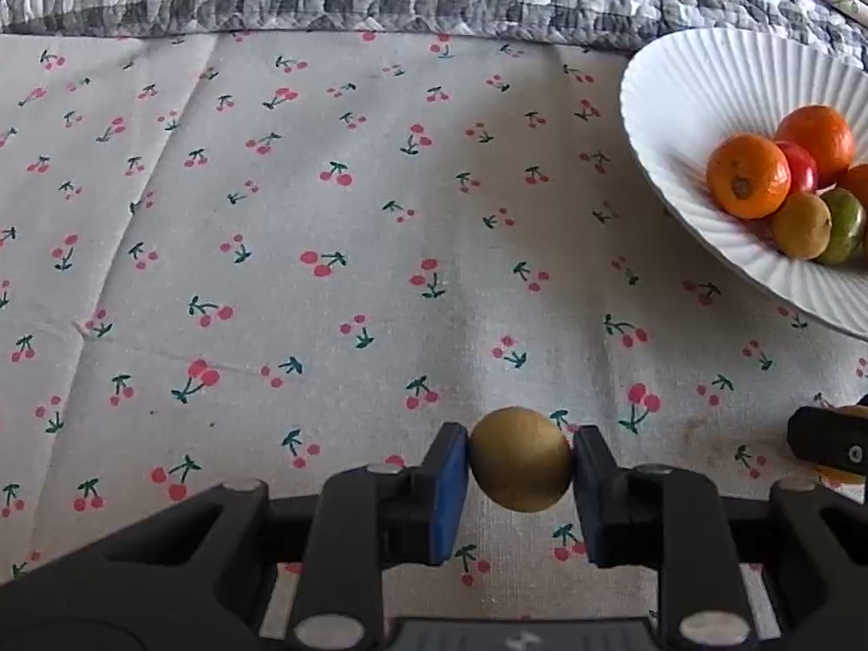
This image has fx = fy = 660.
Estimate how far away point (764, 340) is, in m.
0.253
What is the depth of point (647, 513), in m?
0.101
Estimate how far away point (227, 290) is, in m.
0.228
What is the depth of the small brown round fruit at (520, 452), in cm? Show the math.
Physical span: about 2.3 cm
Edges: (520, 408), (520, 511)
Span in pixels = 511 - 408 = 103 px
Depth = focal length * physical span / span in pixels = 660 * 2.3 / 103 = 14.7 cm
